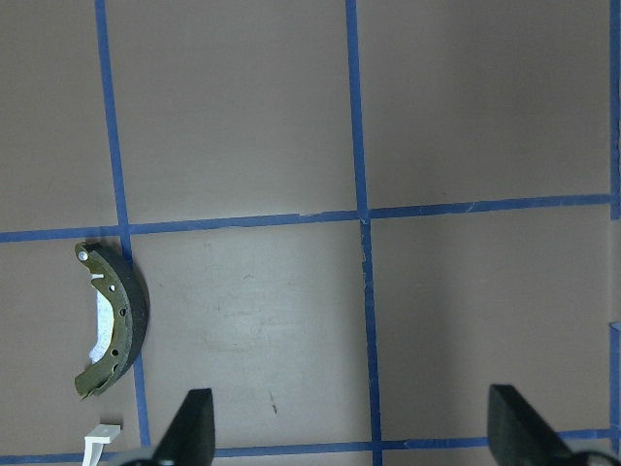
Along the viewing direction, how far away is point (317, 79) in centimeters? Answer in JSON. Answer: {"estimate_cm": 42.9}
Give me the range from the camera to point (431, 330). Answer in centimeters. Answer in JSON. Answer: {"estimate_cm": 46.0}
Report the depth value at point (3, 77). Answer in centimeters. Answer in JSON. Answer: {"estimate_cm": 43.9}
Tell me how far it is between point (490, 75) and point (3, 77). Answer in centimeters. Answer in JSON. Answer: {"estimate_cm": 46.8}
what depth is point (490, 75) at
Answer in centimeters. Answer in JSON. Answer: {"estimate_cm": 42.3}
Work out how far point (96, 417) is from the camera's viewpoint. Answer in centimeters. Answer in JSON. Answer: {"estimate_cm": 48.5}
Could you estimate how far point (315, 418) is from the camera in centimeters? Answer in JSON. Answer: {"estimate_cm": 47.7}
